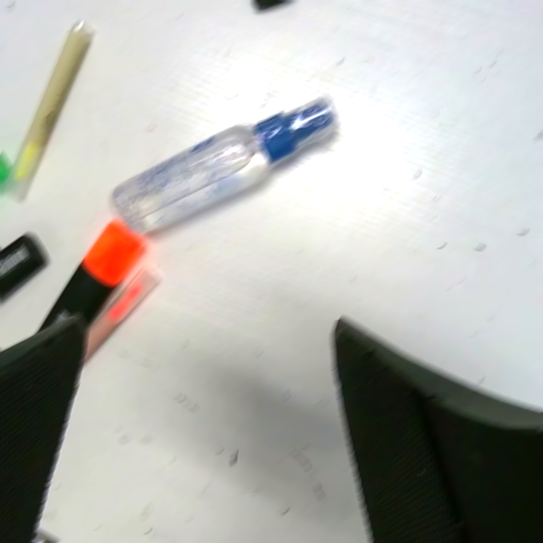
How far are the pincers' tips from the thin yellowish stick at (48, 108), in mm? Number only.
212
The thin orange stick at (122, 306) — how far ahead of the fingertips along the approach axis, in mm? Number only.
84
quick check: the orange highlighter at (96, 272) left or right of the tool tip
left
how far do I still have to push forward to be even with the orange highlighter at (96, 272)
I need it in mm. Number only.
95
